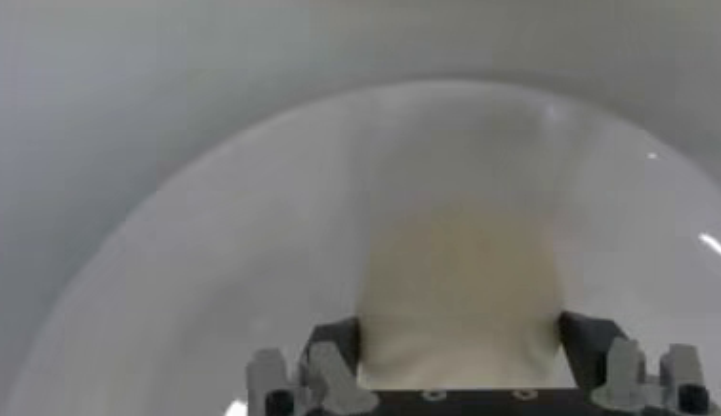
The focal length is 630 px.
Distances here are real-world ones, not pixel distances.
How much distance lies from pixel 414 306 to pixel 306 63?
4.04 inches

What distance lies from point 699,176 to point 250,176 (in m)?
0.171

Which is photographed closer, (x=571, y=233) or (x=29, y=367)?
(x=29, y=367)

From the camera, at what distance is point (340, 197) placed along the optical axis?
0.775ft

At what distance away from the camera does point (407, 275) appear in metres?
0.229

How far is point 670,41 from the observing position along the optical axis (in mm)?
257

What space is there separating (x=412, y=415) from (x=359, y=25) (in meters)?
0.156

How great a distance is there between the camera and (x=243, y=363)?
239 mm

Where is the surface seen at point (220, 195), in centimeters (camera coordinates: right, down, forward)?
(-4.9, -0.5, 23.0)

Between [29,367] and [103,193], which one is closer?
[29,367]

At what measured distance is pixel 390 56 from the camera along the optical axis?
25.1 cm

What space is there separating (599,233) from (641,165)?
3.2 cm

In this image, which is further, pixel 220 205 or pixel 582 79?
pixel 582 79

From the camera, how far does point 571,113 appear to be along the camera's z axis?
0.228 meters

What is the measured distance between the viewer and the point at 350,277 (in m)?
0.240

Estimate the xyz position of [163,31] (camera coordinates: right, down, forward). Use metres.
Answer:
(-0.074, -0.067, 0.247)

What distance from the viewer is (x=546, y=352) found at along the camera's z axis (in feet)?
0.718

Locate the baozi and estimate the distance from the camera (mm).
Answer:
(460,292), 225 mm
